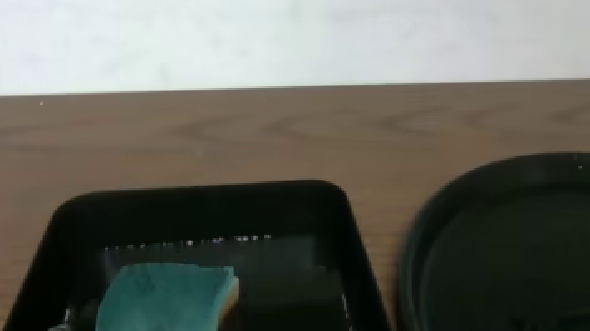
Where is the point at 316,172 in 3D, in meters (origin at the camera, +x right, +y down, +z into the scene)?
(0.020, 0.006, 0.467)

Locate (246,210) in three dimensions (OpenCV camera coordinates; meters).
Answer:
(-0.032, 0.031, 0.376)

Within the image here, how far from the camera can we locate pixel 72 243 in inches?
13.96

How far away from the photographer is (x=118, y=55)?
0.587m

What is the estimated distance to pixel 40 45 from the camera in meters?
0.573

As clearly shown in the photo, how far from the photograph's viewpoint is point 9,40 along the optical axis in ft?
1.867

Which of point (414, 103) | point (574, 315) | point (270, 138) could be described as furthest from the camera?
point (414, 103)

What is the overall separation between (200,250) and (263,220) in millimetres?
47

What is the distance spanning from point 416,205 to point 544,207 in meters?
0.103

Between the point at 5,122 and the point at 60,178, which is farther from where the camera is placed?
the point at 5,122

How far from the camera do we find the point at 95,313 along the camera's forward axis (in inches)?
12.83

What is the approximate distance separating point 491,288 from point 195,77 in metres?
0.398

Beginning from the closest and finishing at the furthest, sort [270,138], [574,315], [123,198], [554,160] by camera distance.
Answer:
[574,315]
[123,198]
[554,160]
[270,138]

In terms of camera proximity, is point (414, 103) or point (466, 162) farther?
point (414, 103)

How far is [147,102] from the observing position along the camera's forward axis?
0.585 meters

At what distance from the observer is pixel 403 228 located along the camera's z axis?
1.305 feet

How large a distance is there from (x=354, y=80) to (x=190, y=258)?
337mm

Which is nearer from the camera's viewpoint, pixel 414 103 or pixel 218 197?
pixel 218 197

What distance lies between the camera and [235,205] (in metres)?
0.374

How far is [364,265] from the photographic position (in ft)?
1.039

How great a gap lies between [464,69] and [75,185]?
444 millimetres

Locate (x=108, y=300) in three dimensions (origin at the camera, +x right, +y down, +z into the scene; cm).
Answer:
(-9.9, 7.2, 29.6)

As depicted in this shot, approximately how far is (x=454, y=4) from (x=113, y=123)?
38.6 cm
